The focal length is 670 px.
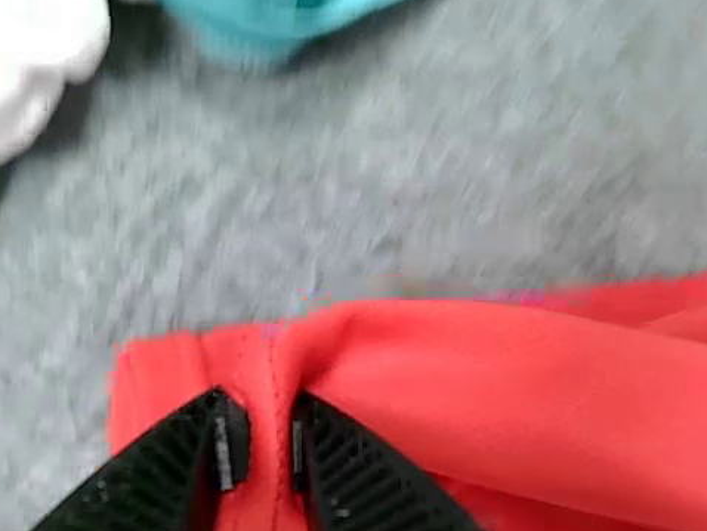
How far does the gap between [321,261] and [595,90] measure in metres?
0.09

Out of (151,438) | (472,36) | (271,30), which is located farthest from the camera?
(472,36)

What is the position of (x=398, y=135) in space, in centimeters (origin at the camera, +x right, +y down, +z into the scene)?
(1.2, -3.6, 19.0)

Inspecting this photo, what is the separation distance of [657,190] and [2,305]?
183 mm

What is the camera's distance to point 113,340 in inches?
6.78

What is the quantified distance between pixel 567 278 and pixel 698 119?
6.1cm

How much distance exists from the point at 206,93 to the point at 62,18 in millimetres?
42

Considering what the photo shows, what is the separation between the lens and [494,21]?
0.649 feet

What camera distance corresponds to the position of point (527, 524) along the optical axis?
0.17 m

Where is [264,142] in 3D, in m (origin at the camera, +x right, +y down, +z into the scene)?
(-0.024, -0.033, 0.183)

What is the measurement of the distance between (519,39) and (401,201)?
0.06 m

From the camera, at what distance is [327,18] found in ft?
0.53

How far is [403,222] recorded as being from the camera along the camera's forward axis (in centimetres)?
18.8

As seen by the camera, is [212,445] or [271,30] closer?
[212,445]

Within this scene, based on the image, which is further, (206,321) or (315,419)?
(206,321)

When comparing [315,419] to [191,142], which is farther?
[191,142]

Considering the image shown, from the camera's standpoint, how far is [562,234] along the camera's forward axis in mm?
196

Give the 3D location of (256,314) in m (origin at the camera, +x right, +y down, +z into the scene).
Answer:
(-0.026, 0.013, 0.179)

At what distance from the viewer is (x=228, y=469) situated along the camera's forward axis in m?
0.12

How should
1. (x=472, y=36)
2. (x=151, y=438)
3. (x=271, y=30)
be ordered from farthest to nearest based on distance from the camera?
(x=472, y=36) > (x=271, y=30) > (x=151, y=438)

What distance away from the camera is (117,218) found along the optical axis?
175 millimetres

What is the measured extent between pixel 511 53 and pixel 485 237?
2.07 inches

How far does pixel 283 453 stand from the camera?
0.13 m
